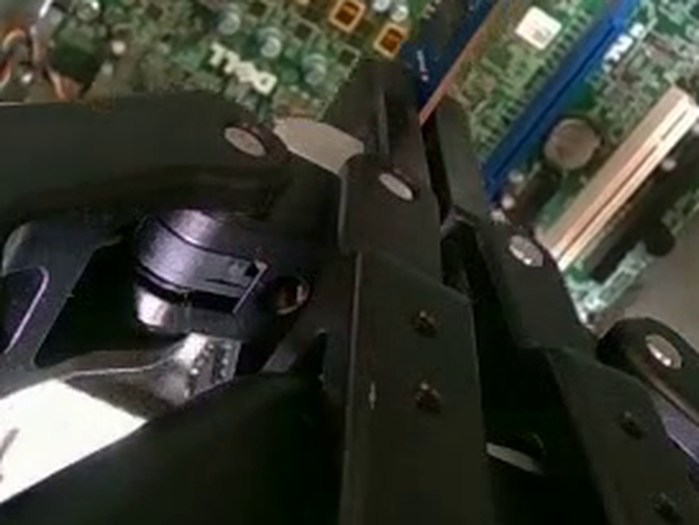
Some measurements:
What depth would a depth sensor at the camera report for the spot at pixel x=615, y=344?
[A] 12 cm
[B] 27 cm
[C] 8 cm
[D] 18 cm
[A] 12 cm
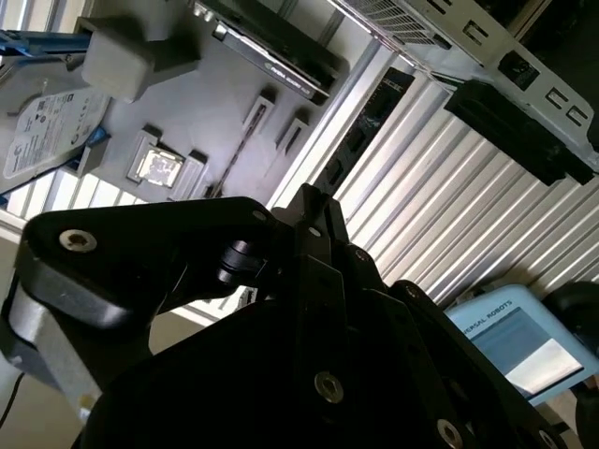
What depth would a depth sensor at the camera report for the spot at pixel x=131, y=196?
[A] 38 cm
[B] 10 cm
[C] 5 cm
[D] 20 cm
[A] 38 cm
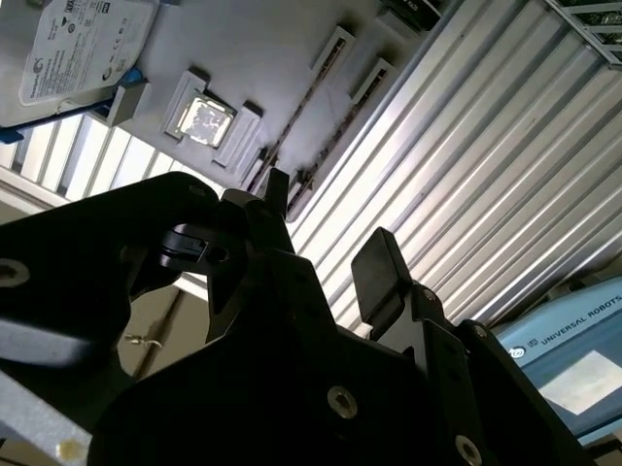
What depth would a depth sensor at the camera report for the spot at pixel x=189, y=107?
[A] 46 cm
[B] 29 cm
[B] 29 cm
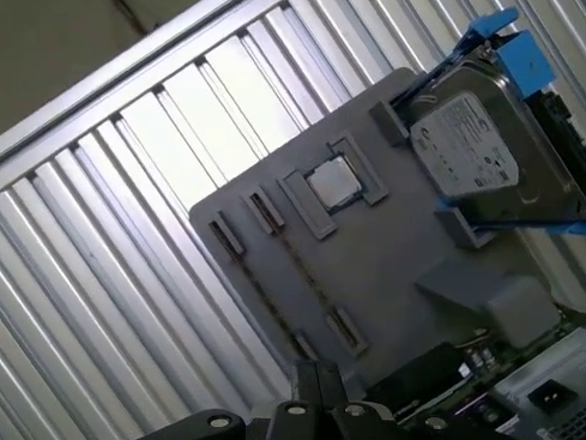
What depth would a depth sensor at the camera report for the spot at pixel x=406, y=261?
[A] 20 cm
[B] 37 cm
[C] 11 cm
[B] 37 cm
